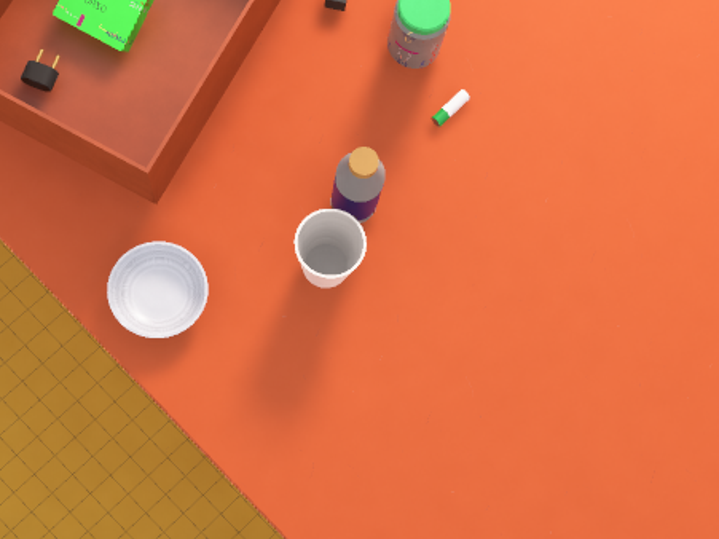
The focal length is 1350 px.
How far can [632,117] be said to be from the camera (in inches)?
61.83

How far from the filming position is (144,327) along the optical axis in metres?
1.46

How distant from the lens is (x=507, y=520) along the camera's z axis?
145.8 centimetres

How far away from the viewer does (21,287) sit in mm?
2217

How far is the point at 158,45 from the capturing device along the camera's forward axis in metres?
1.54

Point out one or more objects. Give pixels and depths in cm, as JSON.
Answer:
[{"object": "cup", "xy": [329, 246], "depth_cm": 150.6}, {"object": "bowl", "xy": [157, 289], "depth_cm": 148.2}, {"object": "charger", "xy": [40, 74], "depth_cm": 150.2}]

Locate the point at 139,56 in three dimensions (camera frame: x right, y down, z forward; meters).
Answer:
(-0.247, -0.239, 1.540)

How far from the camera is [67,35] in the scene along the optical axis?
153.9cm

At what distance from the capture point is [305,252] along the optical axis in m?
1.49

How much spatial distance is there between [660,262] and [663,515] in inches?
11.27

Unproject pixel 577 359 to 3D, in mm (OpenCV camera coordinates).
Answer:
(244, 101, 1502)

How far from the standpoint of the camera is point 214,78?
1.46 meters

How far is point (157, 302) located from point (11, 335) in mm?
797
